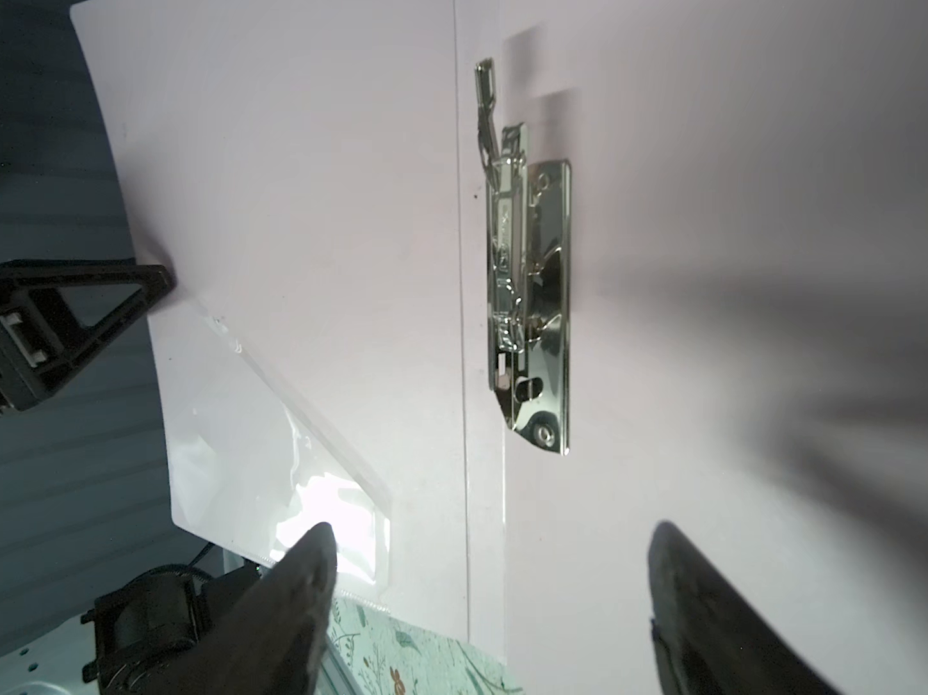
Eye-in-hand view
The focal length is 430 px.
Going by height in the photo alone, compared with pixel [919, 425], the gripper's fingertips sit lower.
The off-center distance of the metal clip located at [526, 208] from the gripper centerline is 0.5 in to the right.
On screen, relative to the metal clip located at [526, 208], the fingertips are lower.
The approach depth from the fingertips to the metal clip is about 3.0 in.
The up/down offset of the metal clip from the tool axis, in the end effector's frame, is 2.0 in up.
